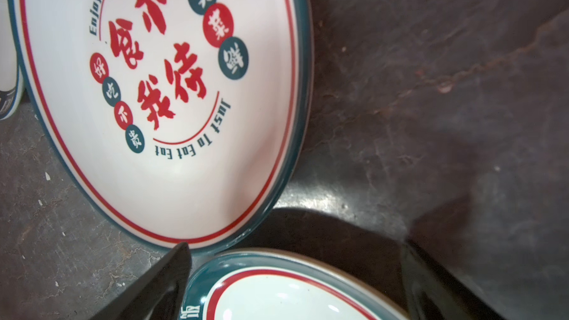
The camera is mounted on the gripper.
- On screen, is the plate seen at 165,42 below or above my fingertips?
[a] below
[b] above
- b
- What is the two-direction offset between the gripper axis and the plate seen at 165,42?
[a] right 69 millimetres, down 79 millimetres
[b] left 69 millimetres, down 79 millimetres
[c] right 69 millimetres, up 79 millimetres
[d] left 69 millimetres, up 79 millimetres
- d
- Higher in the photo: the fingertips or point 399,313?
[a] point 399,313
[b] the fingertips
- b
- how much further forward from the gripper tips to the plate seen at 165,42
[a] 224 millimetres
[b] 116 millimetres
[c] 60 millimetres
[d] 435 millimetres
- c
